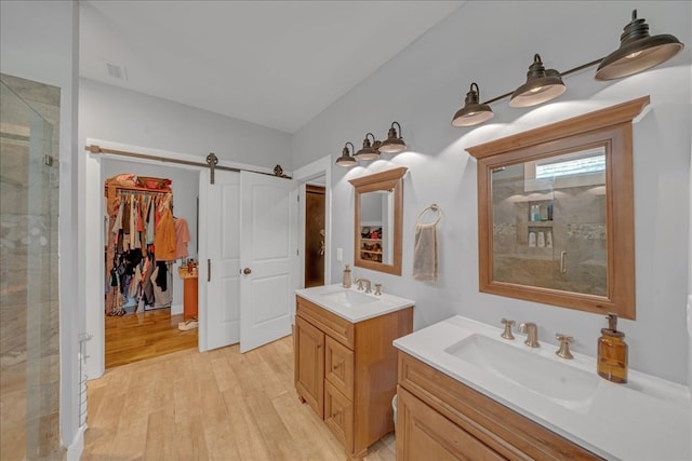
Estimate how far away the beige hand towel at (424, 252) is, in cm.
158.2
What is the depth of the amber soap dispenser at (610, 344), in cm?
88.5
